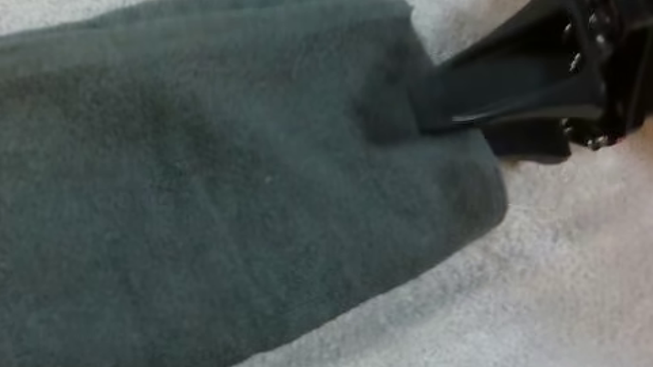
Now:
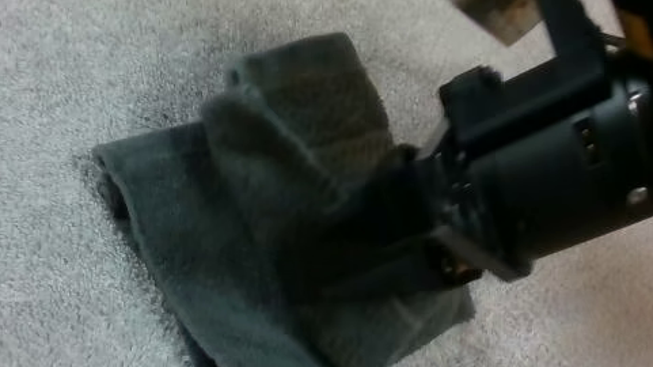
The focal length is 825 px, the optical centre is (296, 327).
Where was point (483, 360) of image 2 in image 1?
[506, 269]
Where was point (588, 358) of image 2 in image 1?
[614, 270]
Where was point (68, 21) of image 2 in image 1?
out of view
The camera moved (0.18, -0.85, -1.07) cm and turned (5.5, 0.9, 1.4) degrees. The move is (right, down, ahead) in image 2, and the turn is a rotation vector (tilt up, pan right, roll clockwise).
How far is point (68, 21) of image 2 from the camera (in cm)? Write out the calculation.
In image 1: out of view, so can't triangulate
Depth: about 36.1 cm
